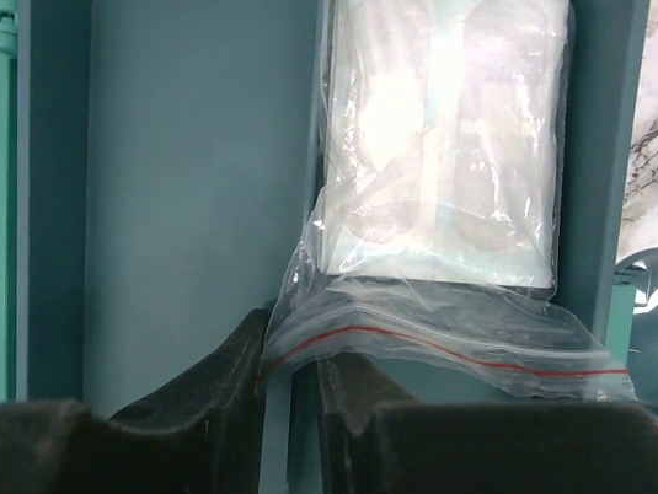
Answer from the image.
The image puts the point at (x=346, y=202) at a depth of 5 in.
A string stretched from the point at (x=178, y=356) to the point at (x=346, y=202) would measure 3 in.
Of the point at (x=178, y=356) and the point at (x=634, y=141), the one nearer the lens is the point at (x=178, y=356).
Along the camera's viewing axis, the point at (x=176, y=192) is 6 in out.
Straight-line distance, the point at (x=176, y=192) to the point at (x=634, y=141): 9 in.
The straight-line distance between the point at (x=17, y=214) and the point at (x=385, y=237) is 4 in.
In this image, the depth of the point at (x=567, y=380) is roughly 5 in.
